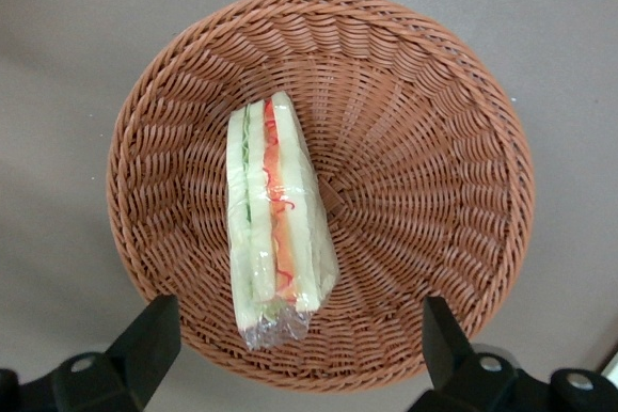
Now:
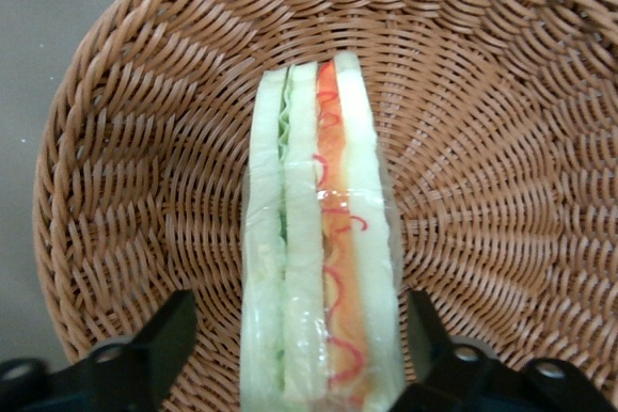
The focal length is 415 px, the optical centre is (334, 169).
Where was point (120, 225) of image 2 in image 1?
[163, 224]
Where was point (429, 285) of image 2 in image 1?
[371, 232]
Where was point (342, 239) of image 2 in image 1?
[280, 216]
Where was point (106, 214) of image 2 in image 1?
[153, 218]
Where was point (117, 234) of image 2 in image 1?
[162, 229]
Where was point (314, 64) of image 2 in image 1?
[262, 102]
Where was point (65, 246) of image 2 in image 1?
[133, 241]
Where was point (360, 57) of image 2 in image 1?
[294, 88]
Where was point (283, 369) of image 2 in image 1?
[251, 289]
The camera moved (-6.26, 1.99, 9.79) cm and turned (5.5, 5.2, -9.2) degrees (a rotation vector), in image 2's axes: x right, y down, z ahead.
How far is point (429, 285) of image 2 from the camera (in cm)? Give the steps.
Same point in image 1: (371, 232)
Lens distortion: small
Without the rotation = (371, 232) rotated by (-5.5, -5.2, 9.2) degrees = (320, 275)
Disparity in x = 320 - 429 = -109 px
Pixels from centre = 320 - 334 = -14 px
Depth = (focal length × move right - pixels from centre × move ahead) / disparity = (415 × (-6.26) - (-14) × 9.79) / (-109) = (-2597.9 - (-137.06)) / (-109) = -2460.84 / (-109) = 22.6 cm
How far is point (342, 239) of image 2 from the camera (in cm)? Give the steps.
Same point in image 1: (280, 216)
Lens distortion: small
Without the rotation = (280, 216) rotated by (-5.5, -5.2, 9.2) degrees = (230, 245)
Disparity in x = 230 - 342 = -112 px
Pixels from centre = 230 - 334 = -104 px
Depth = (focal length × move right - pixels from centre × move ahead) / disparity = (415 × (-6.26) - (-104) × 9.79) / (-112) = (-2597.9 - (-1018.16)) / (-112) = -1579.74 / (-112) = 14.1 cm
